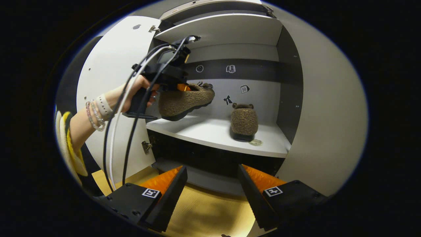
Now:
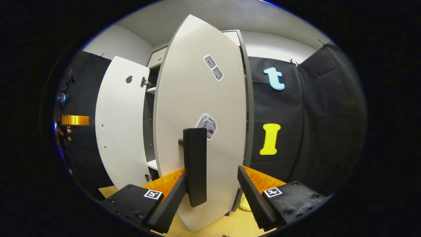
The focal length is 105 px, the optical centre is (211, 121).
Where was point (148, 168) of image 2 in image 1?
[148, 131]
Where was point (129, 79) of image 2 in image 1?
[137, 26]
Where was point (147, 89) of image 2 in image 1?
[156, 34]
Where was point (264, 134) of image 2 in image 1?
hidden
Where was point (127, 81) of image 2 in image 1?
[134, 27]
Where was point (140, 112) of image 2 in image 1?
[144, 56]
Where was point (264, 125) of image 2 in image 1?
hidden
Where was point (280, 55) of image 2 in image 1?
out of view
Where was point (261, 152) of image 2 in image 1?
hidden
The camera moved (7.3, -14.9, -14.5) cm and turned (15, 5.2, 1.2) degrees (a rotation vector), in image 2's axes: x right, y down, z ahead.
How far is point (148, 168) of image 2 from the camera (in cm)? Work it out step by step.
Match in image 1: (148, 131)
Lens distortion: too large to triangulate
Depth ≈ 46.2 cm
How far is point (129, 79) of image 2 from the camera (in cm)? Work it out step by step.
Match in image 1: (137, 26)
Lens distortion: too large to triangulate
Depth ≈ 35.0 cm
